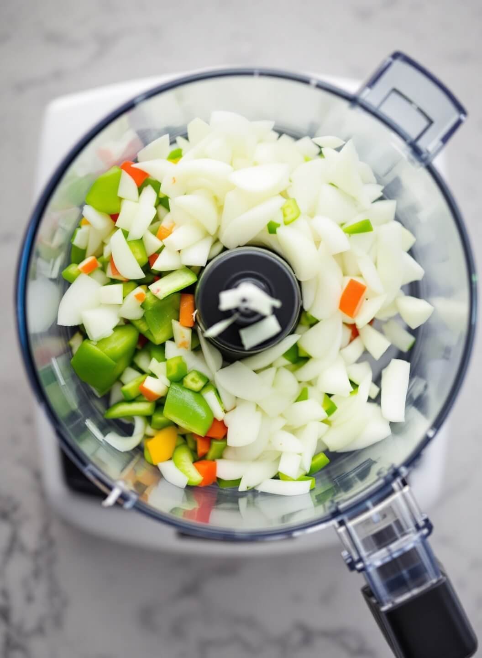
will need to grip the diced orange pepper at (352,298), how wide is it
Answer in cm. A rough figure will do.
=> 1 cm
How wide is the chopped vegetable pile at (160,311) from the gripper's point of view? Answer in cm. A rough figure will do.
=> 17 cm
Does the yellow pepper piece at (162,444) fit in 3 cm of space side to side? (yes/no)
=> yes
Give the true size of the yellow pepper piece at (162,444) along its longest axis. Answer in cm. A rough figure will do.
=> 2 cm
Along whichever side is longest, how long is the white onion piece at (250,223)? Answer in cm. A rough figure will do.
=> 3 cm
